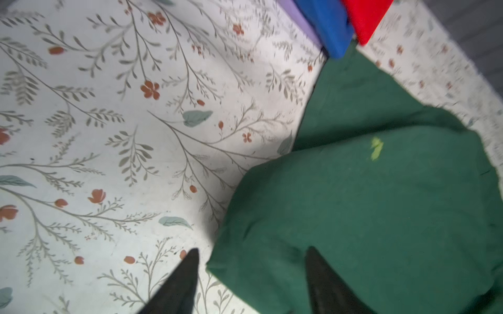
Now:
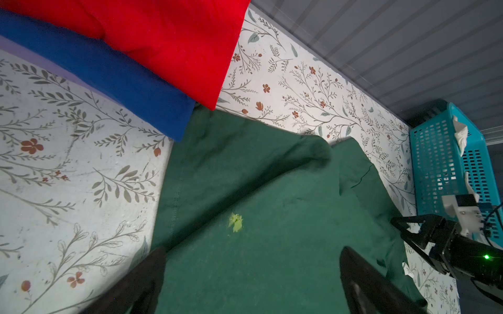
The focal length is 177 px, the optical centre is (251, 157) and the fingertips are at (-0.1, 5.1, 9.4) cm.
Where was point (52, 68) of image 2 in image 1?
out of view
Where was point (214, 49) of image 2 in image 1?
out of view
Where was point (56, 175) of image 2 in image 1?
[247, 57]
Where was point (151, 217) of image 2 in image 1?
[298, 117]
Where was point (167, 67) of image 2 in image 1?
out of view
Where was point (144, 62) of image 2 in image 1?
out of view
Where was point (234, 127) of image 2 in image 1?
[369, 73]
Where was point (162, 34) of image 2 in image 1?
out of view
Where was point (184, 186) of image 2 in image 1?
[327, 102]
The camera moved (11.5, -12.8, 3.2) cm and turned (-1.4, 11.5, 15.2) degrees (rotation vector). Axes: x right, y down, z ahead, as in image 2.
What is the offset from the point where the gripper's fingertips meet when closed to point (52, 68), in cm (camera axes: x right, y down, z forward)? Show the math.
Match in image 1: out of view, so can't triangulate
Estimated depth ≈ 18.2 cm
Right of the camera ≈ -20.6 cm
Down from the camera ≈ -8.6 cm
From the fingertips = (right, down, depth) − fingertips = (-20.6, -8.6, 18.2) − (-0.1, 5.1, 9.4) = (-20.5, -13.7, 8.8) cm
Would closing now pinch that exact spot? no
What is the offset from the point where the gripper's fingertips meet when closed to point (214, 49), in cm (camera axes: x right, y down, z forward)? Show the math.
Match in image 1: out of view, so can't triangulate
Estimated depth ≈ 22.0 cm
Right of the camera ≈ -4.7 cm
Down from the camera ≈ -12.6 cm
From the fingertips = (right, down, depth) − fingertips = (-4.7, -12.6, 22.0) − (-0.1, 5.1, 9.4) = (-4.6, -17.7, 12.6) cm
Would closing now pinch that exact spot? no
